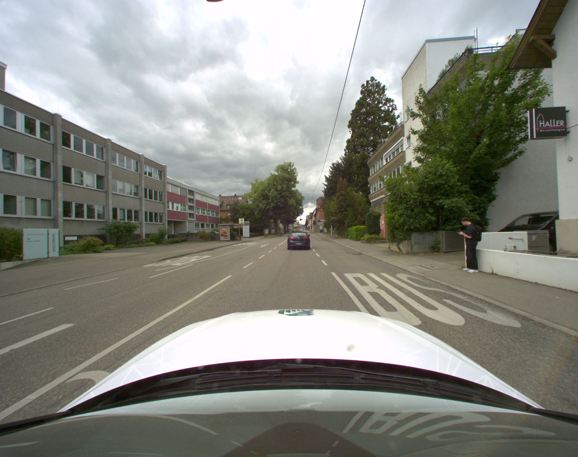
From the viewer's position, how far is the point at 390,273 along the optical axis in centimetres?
713

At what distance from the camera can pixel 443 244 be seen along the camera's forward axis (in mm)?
11098

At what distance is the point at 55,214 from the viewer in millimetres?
18963

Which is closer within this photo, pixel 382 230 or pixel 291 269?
pixel 291 269

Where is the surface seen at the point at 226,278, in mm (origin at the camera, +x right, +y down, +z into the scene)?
(-2070, 1584, 6728)

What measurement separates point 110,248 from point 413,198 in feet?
85.0

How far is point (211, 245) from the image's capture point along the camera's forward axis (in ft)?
76.2

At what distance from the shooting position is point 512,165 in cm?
1341

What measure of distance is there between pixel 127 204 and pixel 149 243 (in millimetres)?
5310

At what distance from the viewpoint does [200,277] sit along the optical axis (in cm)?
724

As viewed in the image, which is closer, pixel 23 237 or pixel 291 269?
pixel 291 269

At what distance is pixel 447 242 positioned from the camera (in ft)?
36.6

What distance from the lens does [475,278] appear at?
5884mm

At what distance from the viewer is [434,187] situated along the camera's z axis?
11.0 metres

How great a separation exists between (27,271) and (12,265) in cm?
485

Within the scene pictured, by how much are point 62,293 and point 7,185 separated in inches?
720

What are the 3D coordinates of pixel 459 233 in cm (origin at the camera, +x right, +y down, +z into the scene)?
(533, 19, 693)

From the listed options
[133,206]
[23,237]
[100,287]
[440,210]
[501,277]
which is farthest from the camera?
[133,206]

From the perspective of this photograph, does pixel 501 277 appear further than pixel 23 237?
No

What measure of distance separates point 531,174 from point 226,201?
71.3 m

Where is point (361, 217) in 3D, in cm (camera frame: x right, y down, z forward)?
(876, -118, 2772)

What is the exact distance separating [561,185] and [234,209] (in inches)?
2181

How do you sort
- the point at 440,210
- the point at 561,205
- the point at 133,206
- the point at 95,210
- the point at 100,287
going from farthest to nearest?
1. the point at 133,206
2. the point at 95,210
3. the point at 440,210
4. the point at 561,205
5. the point at 100,287
